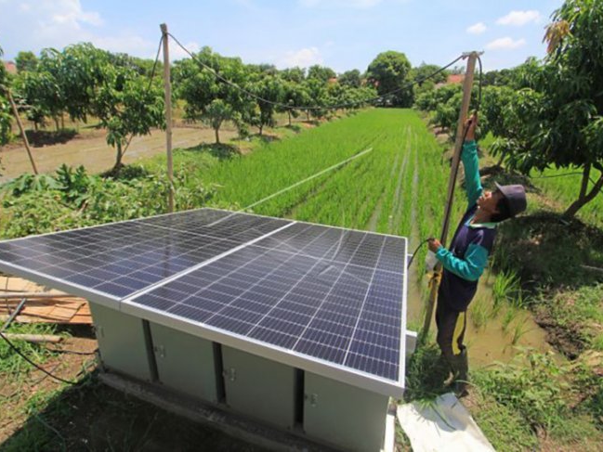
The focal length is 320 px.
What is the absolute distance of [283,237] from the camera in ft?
12.1

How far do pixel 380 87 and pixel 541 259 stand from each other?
7891 centimetres

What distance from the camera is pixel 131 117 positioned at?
8.85m

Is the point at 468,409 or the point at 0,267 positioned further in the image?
the point at 468,409

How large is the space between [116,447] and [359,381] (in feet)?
7.23

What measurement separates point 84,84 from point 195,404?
9.18 meters

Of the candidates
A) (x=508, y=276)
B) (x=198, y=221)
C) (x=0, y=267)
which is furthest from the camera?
(x=508, y=276)

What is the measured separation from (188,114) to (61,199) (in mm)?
9815

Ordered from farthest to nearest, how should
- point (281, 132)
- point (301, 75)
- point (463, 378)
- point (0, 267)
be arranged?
point (301, 75), point (281, 132), point (463, 378), point (0, 267)

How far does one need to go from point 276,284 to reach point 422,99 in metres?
47.8

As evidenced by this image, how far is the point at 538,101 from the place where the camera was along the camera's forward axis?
6.14m

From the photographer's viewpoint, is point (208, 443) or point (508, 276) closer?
point (208, 443)

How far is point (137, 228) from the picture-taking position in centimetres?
363

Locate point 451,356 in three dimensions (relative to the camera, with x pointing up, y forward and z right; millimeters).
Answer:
(-1348, 3376, 1533)

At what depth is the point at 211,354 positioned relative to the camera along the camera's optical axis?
2.48 meters

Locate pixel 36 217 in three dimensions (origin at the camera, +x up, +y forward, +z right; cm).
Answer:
(14, 513, -437)

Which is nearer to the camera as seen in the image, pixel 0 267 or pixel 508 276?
pixel 0 267

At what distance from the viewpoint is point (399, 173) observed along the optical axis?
12.2m

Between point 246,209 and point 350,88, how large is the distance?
62.2 meters

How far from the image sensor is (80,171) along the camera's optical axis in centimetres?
711

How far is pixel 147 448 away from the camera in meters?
2.49

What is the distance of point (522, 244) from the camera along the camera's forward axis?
6322 mm

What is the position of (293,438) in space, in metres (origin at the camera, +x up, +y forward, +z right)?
(-1.59, 2.40, -0.07)
